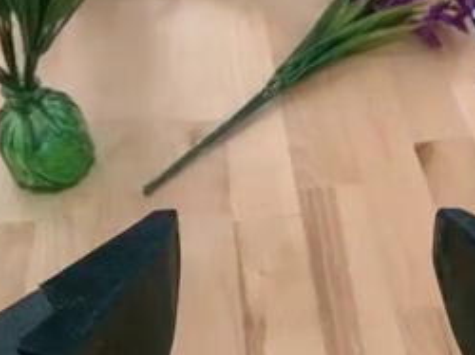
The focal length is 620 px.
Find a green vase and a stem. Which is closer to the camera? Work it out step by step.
Green vase: pixel (40, 131), depth: about 42.0 cm
Stem: pixel (272, 88), depth: about 50.4 cm
Compare the depths: 42.0 < 50.4
Closer to the camera: green vase
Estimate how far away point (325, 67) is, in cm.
52.7
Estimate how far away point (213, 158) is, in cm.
46.8
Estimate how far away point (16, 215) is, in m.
0.441
